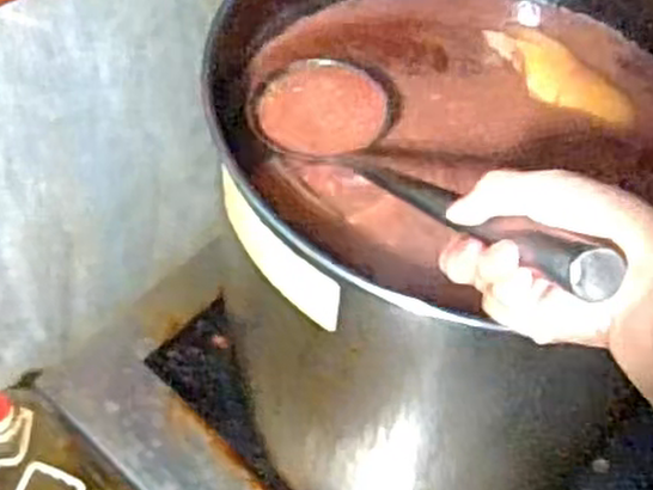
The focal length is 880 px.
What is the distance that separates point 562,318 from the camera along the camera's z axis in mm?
429

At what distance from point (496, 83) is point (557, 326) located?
20.58 inches

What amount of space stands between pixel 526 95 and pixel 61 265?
0.76 meters

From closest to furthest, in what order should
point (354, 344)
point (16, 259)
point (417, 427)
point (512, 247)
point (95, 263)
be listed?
point (512, 247), point (354, 344), point (417, 427), point (16, 259), point (95, 263)

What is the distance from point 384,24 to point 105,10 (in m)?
0.40

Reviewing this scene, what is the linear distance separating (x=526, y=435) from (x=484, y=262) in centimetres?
65.2

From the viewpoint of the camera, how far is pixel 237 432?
110.4cm

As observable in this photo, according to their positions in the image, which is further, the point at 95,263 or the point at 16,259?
the point at 95,263

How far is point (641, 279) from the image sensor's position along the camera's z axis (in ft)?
1.30

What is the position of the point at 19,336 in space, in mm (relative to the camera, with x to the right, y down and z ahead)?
(-465, 138, 1348)

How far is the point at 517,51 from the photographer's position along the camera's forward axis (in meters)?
0.91

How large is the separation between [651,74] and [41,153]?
2.512 feet

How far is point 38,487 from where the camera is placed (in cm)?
115.2

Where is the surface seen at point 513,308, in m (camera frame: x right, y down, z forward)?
(0.091, 0.031, 0.434)

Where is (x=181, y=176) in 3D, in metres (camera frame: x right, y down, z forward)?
(-0.233, -0.111, 1.407)

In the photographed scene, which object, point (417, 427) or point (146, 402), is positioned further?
point (146, 402)

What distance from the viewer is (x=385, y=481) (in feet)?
3.30

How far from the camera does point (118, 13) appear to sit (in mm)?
1141

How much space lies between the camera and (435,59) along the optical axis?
0.92 m

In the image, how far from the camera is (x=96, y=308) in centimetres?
145.5

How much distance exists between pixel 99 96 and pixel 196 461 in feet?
1.65

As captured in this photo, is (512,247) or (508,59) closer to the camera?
(512,247)

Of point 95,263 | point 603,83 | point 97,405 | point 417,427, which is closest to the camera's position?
point 603,83
